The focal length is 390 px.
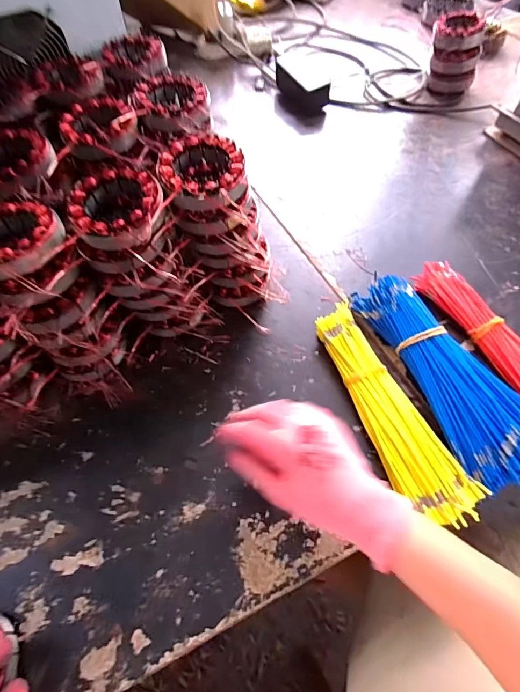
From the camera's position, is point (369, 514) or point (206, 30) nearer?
point (369, 514)

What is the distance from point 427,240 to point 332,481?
0.409 metres

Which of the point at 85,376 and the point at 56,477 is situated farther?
the point at 85,376

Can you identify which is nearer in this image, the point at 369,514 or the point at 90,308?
the point at 369,514

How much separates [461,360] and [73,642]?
0.449 metres

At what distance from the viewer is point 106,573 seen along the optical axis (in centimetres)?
36.5

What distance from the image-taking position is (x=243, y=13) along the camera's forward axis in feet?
3.177

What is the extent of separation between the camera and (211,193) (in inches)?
13.88

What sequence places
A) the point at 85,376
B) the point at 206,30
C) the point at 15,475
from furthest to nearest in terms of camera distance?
the point at 206,30 → the point at 85,376 → the point at 15,475

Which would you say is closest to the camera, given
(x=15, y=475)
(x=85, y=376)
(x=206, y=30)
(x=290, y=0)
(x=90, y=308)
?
(x=90, y=308)

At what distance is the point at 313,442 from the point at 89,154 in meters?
0.394

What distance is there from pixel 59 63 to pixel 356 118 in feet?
1.761

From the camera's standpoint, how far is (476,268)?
1.777ft

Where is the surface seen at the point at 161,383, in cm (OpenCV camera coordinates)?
(-11.7, 4.2, 46.1)

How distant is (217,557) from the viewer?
372mm

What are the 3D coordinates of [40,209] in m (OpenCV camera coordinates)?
(-0.204, -0.128, 0.345)

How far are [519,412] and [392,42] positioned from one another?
3.096 feet

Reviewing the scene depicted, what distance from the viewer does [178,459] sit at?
1.375 feet

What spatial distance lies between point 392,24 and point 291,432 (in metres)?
1.122

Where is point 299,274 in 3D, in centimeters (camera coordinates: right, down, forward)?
(5.3, -10.2, 53.6)

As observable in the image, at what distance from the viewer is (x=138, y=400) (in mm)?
446

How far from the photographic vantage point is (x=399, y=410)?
0.419 meters

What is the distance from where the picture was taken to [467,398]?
1.372 ft
